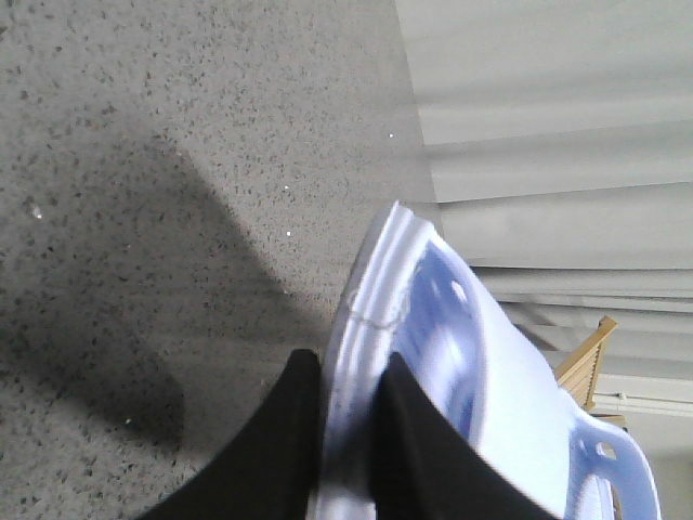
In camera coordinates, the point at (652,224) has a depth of 0.798m.
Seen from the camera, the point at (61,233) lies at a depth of 0.165m.
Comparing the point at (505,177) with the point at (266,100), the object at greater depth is the point at (505,177).
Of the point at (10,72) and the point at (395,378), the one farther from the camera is the point at (10,72).
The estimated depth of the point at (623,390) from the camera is 1.310m.
